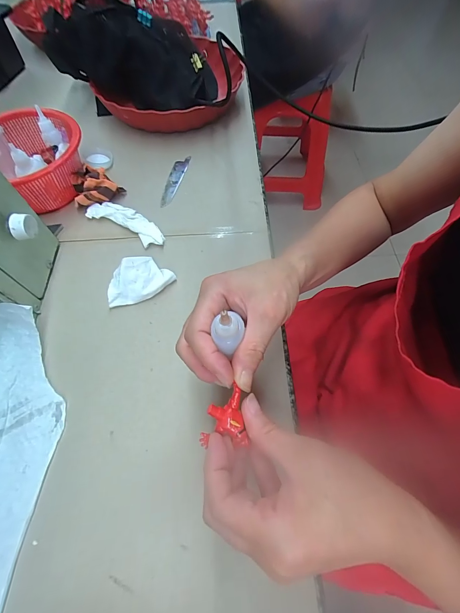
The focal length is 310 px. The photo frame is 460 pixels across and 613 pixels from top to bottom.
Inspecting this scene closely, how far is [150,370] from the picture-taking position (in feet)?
1.03

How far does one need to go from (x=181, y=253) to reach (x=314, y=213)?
1122mm

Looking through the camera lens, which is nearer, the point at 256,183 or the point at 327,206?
the point at 256,183

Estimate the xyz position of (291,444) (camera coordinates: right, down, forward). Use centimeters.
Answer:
(3.8, 8.3, 19.1)

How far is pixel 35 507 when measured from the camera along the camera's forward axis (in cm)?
26.6

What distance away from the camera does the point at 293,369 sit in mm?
399

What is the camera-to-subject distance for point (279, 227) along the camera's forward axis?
1329 millimetres

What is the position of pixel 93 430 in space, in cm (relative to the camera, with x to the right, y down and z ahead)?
(-12.5, 11.4, 29.1)

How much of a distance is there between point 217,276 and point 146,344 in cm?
14.0

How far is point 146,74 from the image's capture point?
47.2 centimetres

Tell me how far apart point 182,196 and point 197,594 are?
41.2cm

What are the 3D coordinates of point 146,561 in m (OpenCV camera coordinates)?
(-0.064, 0.196, 0.248)

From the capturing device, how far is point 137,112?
43.5 cm

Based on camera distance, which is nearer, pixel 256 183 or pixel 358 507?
pixel 358 507

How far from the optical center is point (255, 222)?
0.40 m

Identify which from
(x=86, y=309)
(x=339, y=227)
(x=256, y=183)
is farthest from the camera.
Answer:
(x=256, y=183)

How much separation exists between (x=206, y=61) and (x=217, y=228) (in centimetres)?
28.8

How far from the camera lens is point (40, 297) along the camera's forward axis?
13.75 inches

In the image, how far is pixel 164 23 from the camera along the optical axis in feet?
1.41

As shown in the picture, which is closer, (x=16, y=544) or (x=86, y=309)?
(x=16, y=544)

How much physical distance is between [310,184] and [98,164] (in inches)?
40.17

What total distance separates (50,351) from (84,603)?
20.6cm

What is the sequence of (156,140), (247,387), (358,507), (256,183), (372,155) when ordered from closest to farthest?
(358,507) → (247,387) → (256,183) → (156,140) → (372,155)
